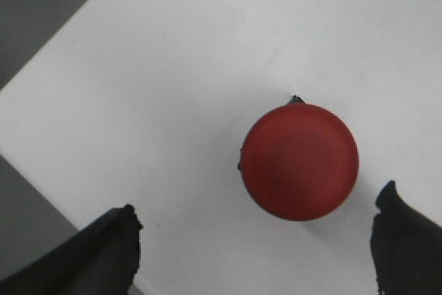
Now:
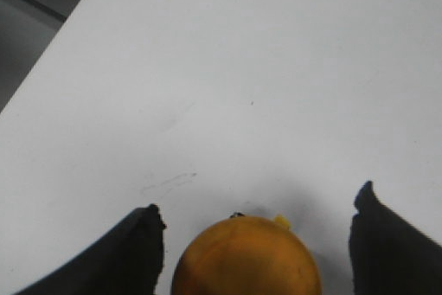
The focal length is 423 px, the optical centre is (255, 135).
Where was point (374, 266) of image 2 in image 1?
on the gripper
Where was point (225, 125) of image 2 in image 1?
out of view
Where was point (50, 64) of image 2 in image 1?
out of view
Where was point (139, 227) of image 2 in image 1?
on the gripper
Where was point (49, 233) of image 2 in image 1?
out of view
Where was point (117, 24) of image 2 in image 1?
out of view
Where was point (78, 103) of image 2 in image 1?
out of view
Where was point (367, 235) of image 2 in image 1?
on the gripper
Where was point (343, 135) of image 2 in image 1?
out of view
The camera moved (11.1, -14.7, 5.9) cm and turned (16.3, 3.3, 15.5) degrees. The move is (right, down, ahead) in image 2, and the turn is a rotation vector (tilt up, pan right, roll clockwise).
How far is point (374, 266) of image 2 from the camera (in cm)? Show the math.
Match in image 1: it moves with the camera, so can't triangulate
Depth ≈ 10.5 cm
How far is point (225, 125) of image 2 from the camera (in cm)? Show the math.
Match in image 1: out of view, so can't triangulate
Depth ≈ 19.2 cm
